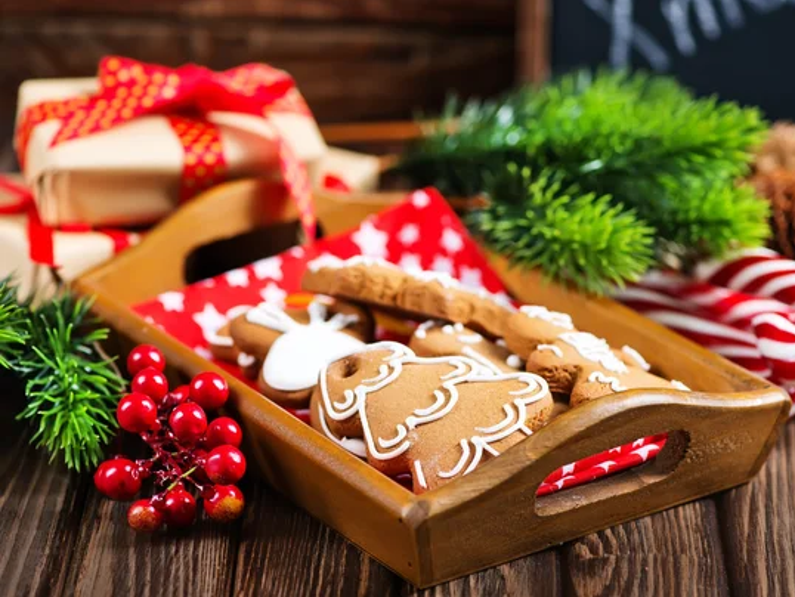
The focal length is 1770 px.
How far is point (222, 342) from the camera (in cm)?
77.0
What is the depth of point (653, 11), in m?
1.115
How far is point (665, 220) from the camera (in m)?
0.834
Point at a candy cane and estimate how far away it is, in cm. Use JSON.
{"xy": [778, 318], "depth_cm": 77.2}
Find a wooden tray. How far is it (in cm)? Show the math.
Location: (500, 483)
Edges: (80, 288), (748, 478)
Size in pixels = sqrt((748 - 80)^2 + (478 - 288)^2) = 694 px
Actual size ≈ 27.0 cm
Depth = focal length * actual size / size in pixels = 1770 * 27.0 / 694 = 68.9 cm
